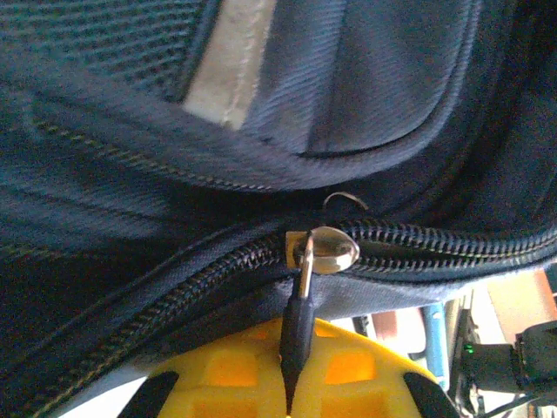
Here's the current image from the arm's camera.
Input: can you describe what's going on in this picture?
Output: a close-up view shows a dark blue fabric bag with mesh, a light grey strip and zippers. yellow gripper fingers reach in from the bottom, right by a shiny zipper pull. some blurry clutter and black equipment show in the lower right.
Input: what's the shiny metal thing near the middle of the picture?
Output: it's a zipper slider with its pull.
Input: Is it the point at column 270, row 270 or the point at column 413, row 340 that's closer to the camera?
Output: The point at column 270, row 270 is closer to the camera.
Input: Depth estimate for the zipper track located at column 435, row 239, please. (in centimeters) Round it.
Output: 8 cm, roughly.
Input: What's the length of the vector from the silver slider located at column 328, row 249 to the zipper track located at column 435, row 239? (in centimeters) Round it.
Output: Close to 3 cm.
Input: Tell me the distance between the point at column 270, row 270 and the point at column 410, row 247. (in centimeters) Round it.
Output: Best guess: 4 cm.
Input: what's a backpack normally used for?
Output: it's for carrying your things around, usually on your back.
